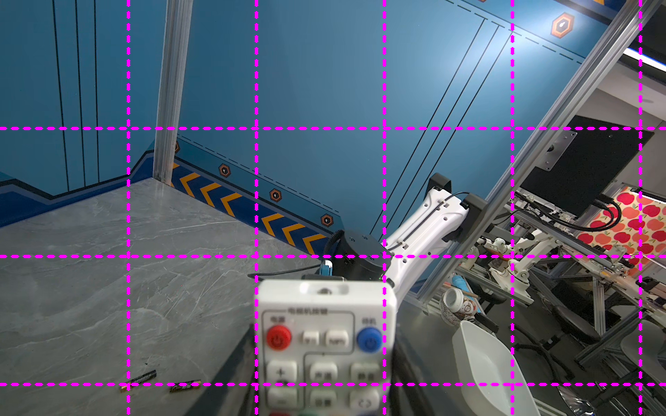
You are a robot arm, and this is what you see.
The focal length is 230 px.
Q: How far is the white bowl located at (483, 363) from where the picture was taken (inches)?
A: That's 26.5 inches.
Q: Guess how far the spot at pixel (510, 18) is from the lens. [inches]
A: Roughly 21.3 inches.
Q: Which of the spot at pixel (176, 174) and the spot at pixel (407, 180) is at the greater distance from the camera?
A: The more distant is the spot at pixel (176, 174).
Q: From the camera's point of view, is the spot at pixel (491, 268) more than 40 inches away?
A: Yes
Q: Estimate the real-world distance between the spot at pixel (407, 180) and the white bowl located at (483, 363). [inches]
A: Roughly 21.2 inches.
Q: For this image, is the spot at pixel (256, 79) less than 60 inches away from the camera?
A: Yes
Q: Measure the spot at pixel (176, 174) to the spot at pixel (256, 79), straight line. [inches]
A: ~17.5 inches
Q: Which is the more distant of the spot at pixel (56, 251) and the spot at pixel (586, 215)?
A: Probably the spot at pixel (586, 215).
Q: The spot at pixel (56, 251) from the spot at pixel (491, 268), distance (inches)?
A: Just about 63.4 inches.
